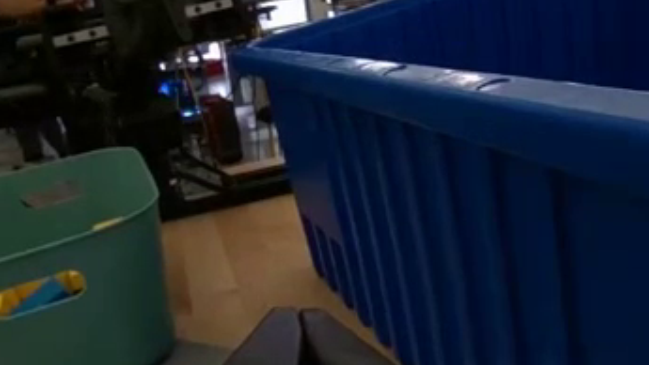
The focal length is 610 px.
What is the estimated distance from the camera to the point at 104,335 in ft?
1.274

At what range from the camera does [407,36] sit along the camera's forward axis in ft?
1.865

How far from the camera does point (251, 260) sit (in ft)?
1.957

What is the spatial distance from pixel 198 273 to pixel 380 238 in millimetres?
304

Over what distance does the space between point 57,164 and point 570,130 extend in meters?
0.487

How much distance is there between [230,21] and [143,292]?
1.013 feet

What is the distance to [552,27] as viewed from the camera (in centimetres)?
61.6

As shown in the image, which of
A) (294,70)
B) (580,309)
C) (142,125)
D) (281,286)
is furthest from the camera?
(142,125)

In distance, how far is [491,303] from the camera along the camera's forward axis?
0.236 metres

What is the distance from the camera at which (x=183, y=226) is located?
2.405 feet

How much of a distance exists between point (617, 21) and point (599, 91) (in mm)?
533

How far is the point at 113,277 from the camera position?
38.0 centimetres

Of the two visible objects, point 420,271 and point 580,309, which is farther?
point 420,271

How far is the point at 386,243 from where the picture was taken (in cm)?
32.7

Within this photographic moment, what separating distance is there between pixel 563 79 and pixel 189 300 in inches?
16.37

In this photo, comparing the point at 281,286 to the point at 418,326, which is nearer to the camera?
the point at 418,326

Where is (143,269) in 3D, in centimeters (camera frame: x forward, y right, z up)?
(39.7, -12.2, -5.9)

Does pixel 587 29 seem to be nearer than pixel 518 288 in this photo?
No

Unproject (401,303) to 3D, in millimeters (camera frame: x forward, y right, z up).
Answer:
(334, 41, -66)

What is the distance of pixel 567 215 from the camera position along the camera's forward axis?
0.180m

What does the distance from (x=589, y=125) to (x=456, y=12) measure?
0.459 m

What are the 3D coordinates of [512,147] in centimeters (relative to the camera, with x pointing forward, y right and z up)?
(17.4, 5.0, 0.9)

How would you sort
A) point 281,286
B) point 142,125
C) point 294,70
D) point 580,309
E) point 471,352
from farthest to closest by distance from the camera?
point 142,125 → point 281,286 → point 294,70 → point 471,352 → point 580,309
